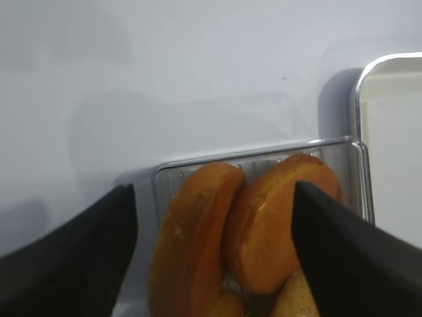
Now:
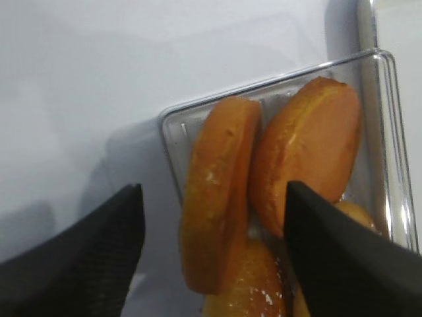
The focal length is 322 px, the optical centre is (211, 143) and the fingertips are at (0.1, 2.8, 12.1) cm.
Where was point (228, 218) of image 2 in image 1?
[190, 270]
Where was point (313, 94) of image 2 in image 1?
[287, 170]
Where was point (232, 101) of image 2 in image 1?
[212, 168]
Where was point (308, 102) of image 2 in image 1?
[281, 175]
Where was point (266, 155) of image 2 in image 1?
[239, 217]
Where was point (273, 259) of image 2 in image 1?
[244, 312]
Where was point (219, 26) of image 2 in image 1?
[223, 97]
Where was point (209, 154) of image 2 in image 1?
[180, 212]
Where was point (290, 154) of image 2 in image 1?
[260, 219]
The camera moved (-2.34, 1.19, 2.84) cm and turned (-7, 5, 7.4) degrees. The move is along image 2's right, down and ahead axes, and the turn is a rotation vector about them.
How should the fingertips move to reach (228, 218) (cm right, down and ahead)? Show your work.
Same point in image 1: (190, 270)
Lens distortion: small
Corrected for the turn = (190, 270) rotated by (7, -5, -7.4) degrees = (177, 231)
Shift in x = 177 - 228 = -51 px
Pixels from centre = 177 - 211 = -34 px
Depth = (focal length * move right - pixels from centre * move ahead) / shift = (322 * (-2.34) - (-34) * 2.84) / (-51) = (-753.48 - (-96.56)) / (-51) = -656.92 / (-51) = 12.9 cm
Right of the camera = (x - centre x) * depth / focal length = (228 - 211) * 12.9 / 322 = 0.7 cm
Down from the camera = (y - centre y) * depth / focal length = (218 - 143) * 12.9 / 322 = 3.0 cm
Offset = (right, down, depth) - fingertips = (0.7, 3.0, 12.9) - (0.1, 2.8, 12.1) = (0.6, 0.2, 0.8) cm
Between the fingers? maybe
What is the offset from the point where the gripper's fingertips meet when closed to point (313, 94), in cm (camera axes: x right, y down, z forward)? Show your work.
Same point in image 1: (287, 170)
Lens distortion: small
Corrected for the turn = (287, 170) rotated by (7, -5, -7.4) degrees = (258, 123)
Shift in x = 258 - 313 = -55 px
Pixels from centre = 258 - 211 = 47 px
Depth = (focal length * move right - pixels from centre * move ahead) / shift = (322 * (-2.34) - 47 * 2.84) / (-55) = (-753.48 - 133.48) / (-55) = -886.96 / (-55) = 16.1 cm
Right of the camera = (x - centre x) * depth / focal length = (313 - 211) * 16.1 / 322 = 5.1 cm
Down from the camera = (y - centre y) * depth / focal length = (94 - 143) * 16.1 / 322 = -2.5 cm
Offset = (right, down, depth) - fingertips = (5.1, -2.5, 16.1) - (0.1, 2.8, 12.1) = (5.0, -5.3, 4.0) cm
Between the fingers? no
